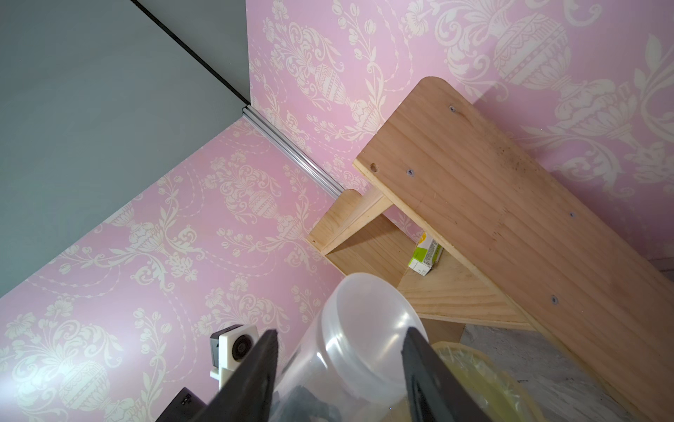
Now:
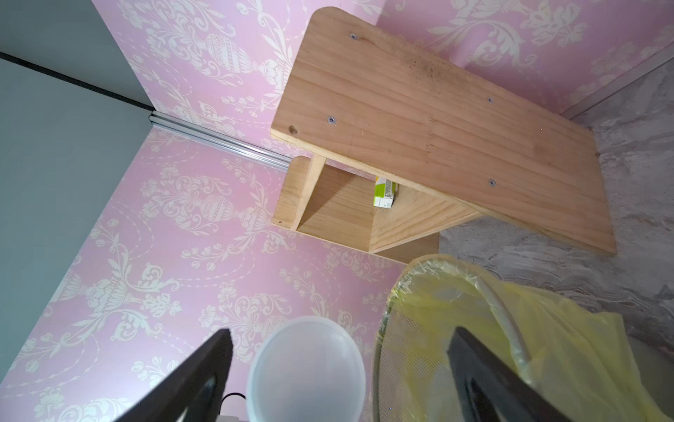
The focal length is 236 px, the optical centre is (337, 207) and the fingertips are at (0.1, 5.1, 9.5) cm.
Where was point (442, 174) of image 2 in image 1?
[503, 268]
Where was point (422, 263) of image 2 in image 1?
[452, 350]
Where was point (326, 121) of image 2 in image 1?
[405, 172]
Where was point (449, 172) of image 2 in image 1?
[510, 269]
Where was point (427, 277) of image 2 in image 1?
[453, 368]
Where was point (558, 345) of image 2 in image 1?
out of view
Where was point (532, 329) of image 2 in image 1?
out of view
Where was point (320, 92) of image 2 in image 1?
[407, 145]
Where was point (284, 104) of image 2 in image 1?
[373, 142]
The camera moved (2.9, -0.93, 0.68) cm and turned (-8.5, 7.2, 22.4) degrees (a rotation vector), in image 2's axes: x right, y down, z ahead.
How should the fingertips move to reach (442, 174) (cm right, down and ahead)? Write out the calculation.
Same point in image 1: (503, 268)
Lens distortion: small, but non-square pixels can throw off triangulation
Estimated depth ≈ 28.4 cm
Right of the camera ≈ 12.7 cm
Down from the camera ≈ -3.6 cm
From the fingertips = (right, down, depth) - fingertips = (12.7, -3.6, 28.4) - (0.1, 5.1, 9.5) = (12.6, -8.7, 18.9) cm
Would closing now pinch that exact spot? no
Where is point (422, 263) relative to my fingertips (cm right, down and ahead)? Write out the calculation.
Same point in image 1: (452, 350)
Lens distortion: small, but non-square pixels can throw off triangulation
Estimated depth ≈ 28.7 cm
Right of the camera ≈ 10.3 cm
Down from the camera ≈ 6.3 cm
From the fingertips = (right, down, depth) - fingertips = (10.3, 6.3, 28.7) - (0.1, 5.1, 9.5) = (10.2, 1.2, 19.2) cm
Would closing now pinch that exact spot? no
